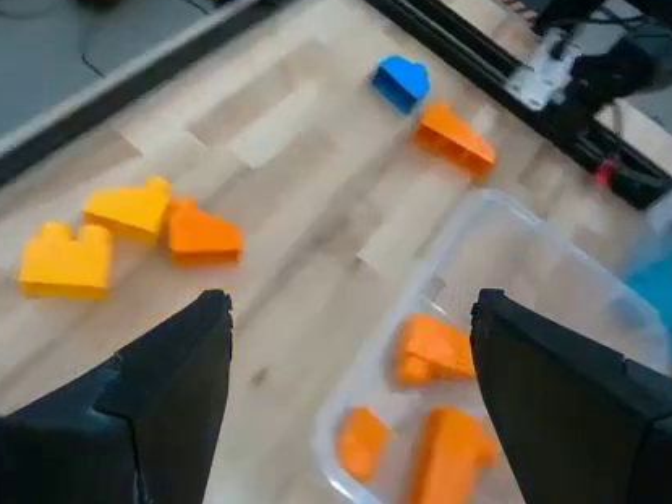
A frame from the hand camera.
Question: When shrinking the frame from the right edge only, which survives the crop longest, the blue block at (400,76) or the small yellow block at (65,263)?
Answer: the small yellow block

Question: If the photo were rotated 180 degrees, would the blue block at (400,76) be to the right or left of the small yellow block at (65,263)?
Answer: left

